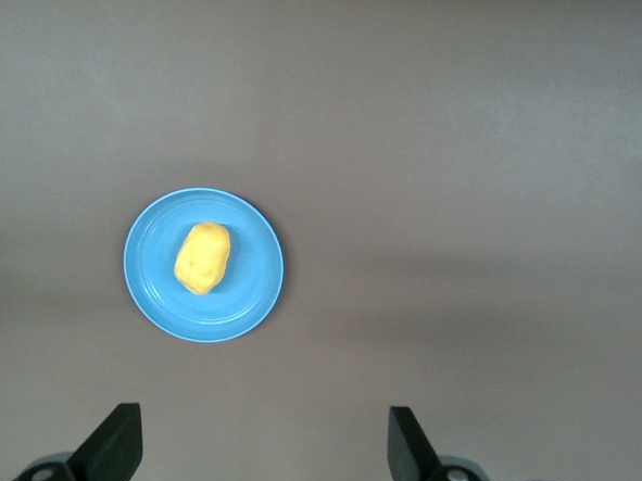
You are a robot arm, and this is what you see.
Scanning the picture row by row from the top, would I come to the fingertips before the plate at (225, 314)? no
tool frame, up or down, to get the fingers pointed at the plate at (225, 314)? down
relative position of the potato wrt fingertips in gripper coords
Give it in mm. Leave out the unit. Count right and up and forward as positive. [-95, 30, 334]
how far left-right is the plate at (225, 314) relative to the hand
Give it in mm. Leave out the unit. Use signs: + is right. -79
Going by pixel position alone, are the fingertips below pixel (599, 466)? no
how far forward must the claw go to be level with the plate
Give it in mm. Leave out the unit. 384
